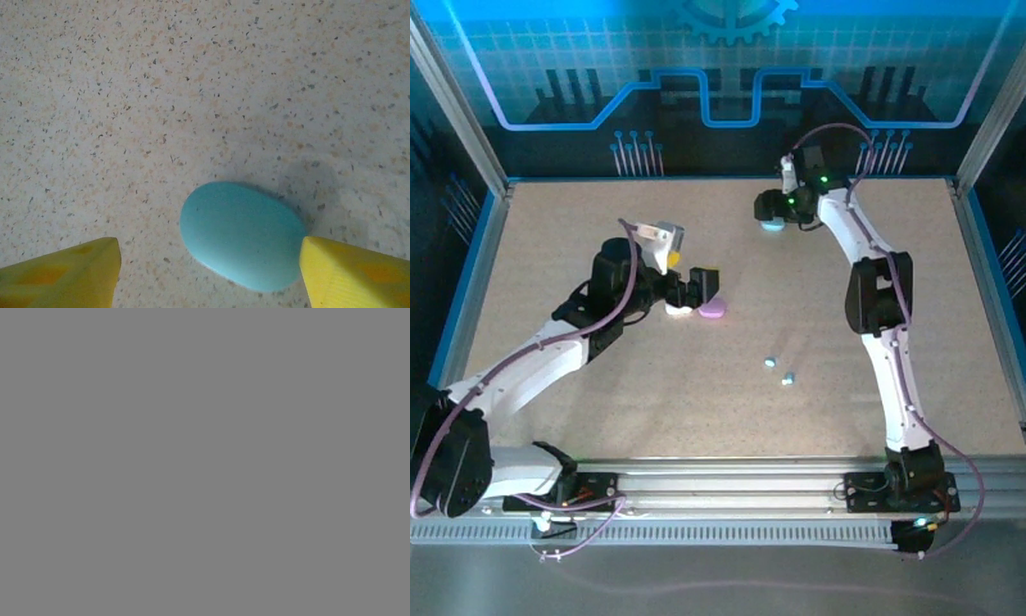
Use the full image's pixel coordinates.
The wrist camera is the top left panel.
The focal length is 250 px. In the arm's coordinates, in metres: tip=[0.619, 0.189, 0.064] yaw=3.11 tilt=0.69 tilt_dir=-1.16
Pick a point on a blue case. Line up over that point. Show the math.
Blue case: pixel (243, 234)
Where the gripper would land: (224, 240)
Gap right in the picture ≈ 0.008 m
Gap up in the picture ≈ 0.003 m
Picture right, in the arm's axes = (cos(yaw), sin(yaw)) = (cos(3.11), sin(3.11)) = (-1.000, 0.032)
Picture up, in the arm's axes = (-sin(yaw), cos(yaw)) = (-0.032, -1.000)
Move = gap right × picture right + gap up × picture up = 0.008 × (-1.000, 0.032) + 0.003 × (-0.032, -1.000) = (-0.008, -0.003) m
Target = tip + move = (0.619, 0.189) + (-0.008, -0.003) = (0.611, 0.186) m
Distance to move = √((-0.008)² + (-0.003)²) = 0.009 m
Lined up before moving (within 0.02 m)? 0.009 < 0.02, so yes
